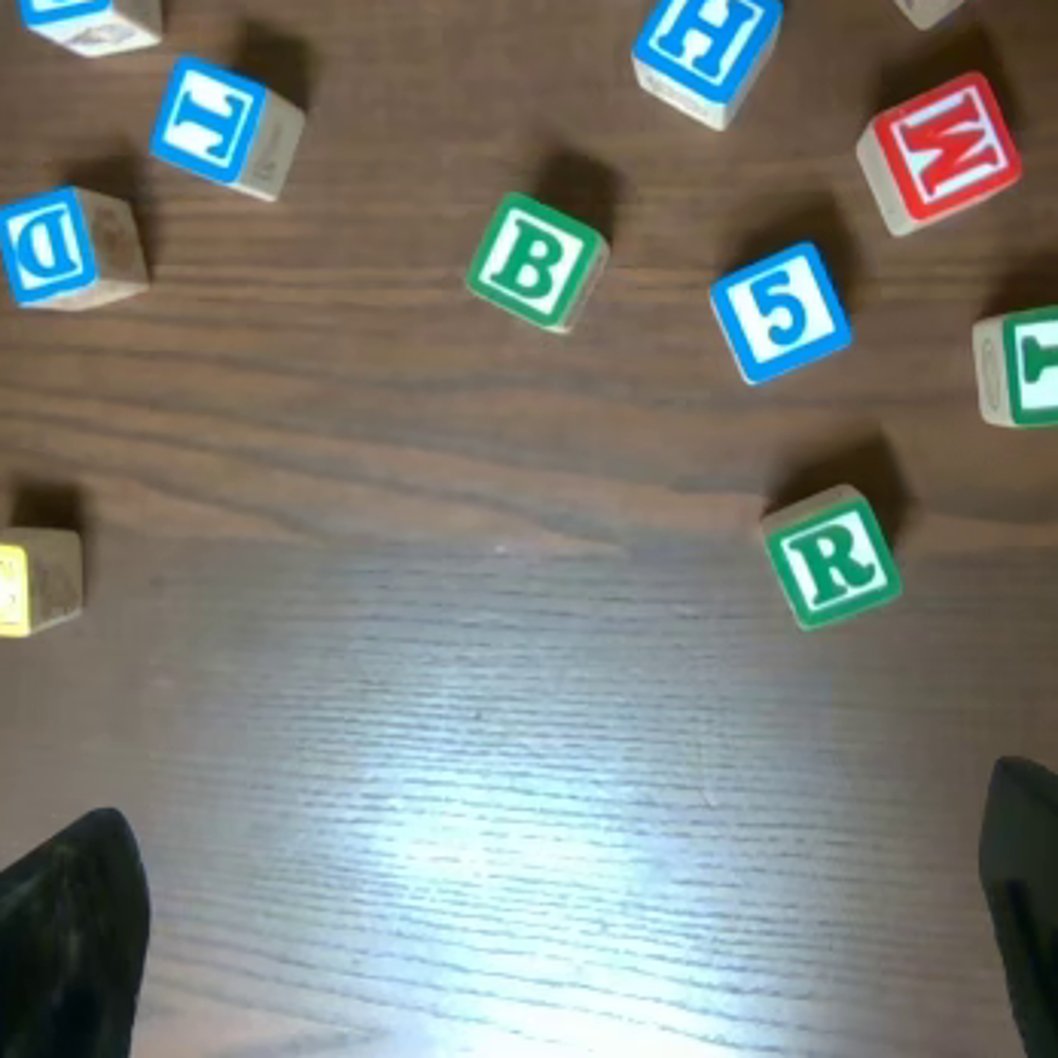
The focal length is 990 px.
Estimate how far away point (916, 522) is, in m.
0.298
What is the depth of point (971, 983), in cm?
31.4
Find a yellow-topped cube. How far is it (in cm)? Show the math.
Position in the image: (10, 583)
Opposite edges: (15, 529), (15, 638)
Size in pixels = 638 - 529 = 109 px
True size ≈ 3.6 cm
Depth = focal length × true size / size in pixels = 990 × 3.6 / 109 = 32.7 cm
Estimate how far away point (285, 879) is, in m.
0.352
